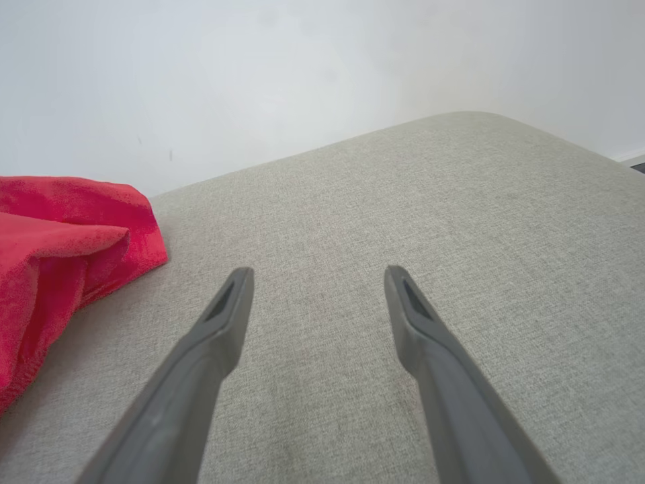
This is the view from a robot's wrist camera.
Between the point at (40, 442) and the point at (95, 238), the one that lies farther from the camera is the point at (95, 238).
As for the point at (271, 361) and the point at (134, 297), the farther away is the point at (134, 297).
The straight-line distance between the point at (134, 297) and the point at (271, 361) is 115 millimetres.
